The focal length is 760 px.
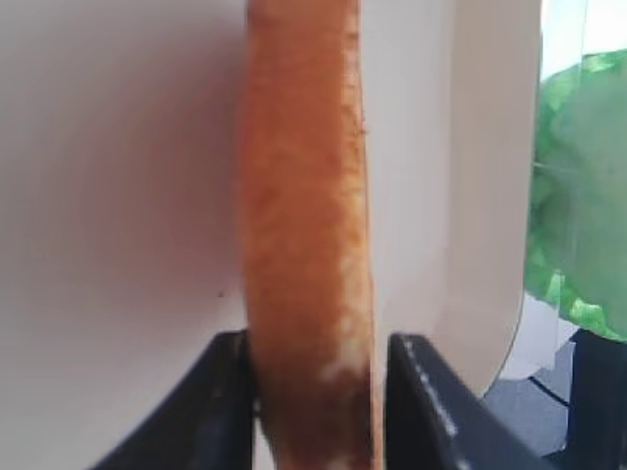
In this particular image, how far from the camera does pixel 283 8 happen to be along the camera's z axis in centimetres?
9.9

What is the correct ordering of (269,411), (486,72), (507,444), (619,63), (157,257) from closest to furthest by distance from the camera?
1. (507,444)
2. (269,411)
3. (157,257)
4. (486,72)
5. (619,63)

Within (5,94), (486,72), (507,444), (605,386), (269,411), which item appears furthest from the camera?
(605,386)

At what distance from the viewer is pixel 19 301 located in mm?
141

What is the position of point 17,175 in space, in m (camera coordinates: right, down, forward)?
(-0.051, -0.010, 0.133)

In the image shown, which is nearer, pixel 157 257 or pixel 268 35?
pixel 268 35

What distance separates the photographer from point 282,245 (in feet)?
0.325

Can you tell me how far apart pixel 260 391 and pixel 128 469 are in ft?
0.095

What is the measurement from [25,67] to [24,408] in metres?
0.065

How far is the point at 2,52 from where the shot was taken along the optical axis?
12.4 centimetres

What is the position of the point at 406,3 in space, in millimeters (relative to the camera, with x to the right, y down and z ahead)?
(25, -62, 201)

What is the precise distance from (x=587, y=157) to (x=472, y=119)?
0.170ft

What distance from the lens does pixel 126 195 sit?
15.1 centimetres

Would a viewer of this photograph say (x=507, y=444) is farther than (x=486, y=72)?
No

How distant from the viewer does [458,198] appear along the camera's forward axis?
0.247 m

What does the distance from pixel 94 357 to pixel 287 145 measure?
3.19 inches

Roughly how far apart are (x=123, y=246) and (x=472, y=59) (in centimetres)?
12.2

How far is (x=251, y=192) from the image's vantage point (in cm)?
10.0

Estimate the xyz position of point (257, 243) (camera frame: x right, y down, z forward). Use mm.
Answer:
(-7, 1, 101)

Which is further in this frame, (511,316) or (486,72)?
(511,316)

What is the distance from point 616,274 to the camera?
0.276 m

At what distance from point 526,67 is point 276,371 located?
0.486 feet

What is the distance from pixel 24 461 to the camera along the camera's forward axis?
0.153 metres
